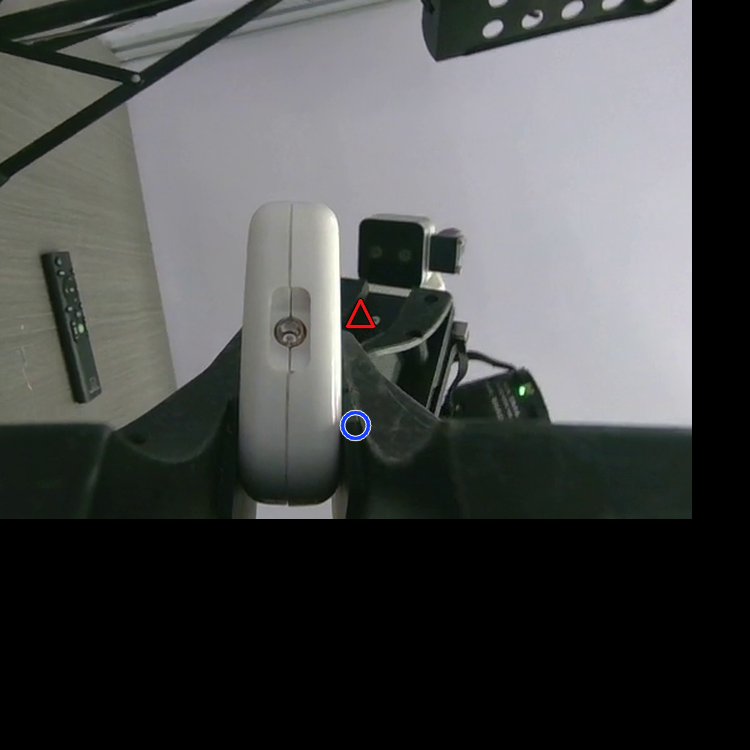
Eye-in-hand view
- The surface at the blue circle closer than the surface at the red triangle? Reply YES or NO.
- YES
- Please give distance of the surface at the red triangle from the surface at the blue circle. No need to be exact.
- About 217 mm
